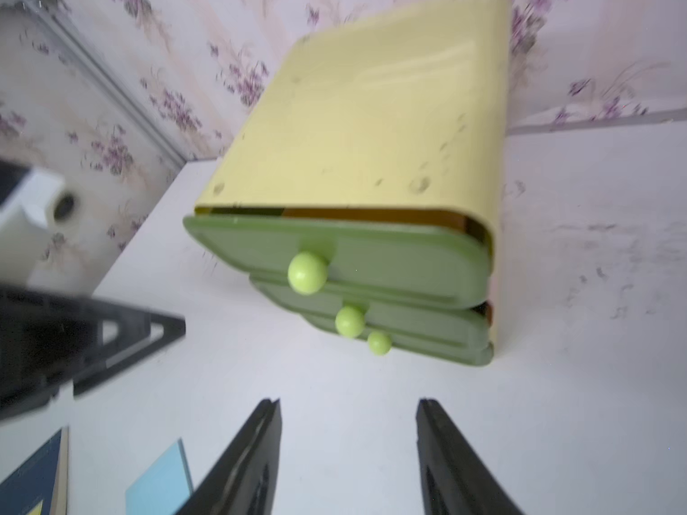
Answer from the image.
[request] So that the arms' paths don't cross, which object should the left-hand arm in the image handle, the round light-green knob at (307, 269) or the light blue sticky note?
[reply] the light blue sticky note
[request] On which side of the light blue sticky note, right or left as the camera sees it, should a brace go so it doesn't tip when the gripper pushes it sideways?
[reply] left
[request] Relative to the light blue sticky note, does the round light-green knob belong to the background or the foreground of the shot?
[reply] the foreground
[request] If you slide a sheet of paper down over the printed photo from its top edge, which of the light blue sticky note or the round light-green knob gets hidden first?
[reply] the round light-green knob
